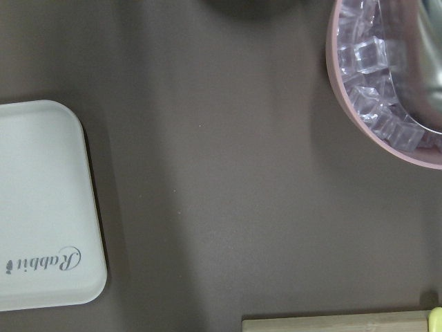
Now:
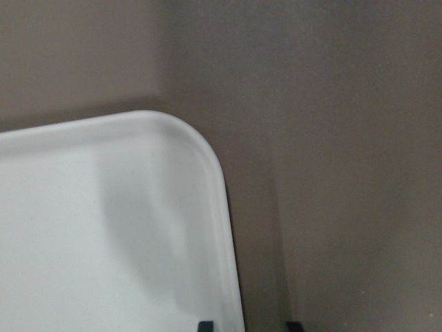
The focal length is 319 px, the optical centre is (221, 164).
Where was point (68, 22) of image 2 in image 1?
[11, 57]
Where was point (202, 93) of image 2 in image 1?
[75, 93]
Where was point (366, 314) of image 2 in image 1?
[149, 191]
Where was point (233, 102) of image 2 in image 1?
[89, 97]
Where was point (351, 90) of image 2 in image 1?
[138, 95]
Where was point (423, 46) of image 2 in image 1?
[165, 79]
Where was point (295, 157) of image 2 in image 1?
[116, 123]
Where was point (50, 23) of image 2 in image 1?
[2, 56]
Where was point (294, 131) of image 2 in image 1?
[116, 111]
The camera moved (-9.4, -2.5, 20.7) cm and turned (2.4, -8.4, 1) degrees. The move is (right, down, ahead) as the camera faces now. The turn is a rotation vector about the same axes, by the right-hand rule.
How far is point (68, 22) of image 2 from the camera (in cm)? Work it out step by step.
Match in image 1: (11, 57)
Lens distortion: small
With the camera's turn undone = (11, 57) rotated by (-2.4, 8.4, -1) degrees = (73, 82)
Parallax in y = 82 - 22 = 60 px
Pixels from centre = 82 - 164 = -82 px
Depth = (focal length * move down - pixels from centre * move ahead) / parallax = (319 * (-2.5) - (-82) * 20.7) / 60 = (-797.5 - (-1697.4)) / 60 = 899.9 / 60 = 15.0 cm
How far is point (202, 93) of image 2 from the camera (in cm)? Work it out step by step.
Match in image 1: (75, 93)
Lens distortion: small
With the camera's turn undone = (75, 93) rotated by (-2.4, 8.4, -1) degrees = (128, 112)
Parallax in x = 128 - 202 = -74 px
Pixels from centre = 128 - 221 = -93 px
Depth = (focal length * move right - pixels from centre * move ahead) / parallax = (319 * (-9.4) - (-93) * 20.7) / (-74) = (-2998.6 - (-1925.1)) / (-74) = -1073.5 / (-74) = 14.5 cm
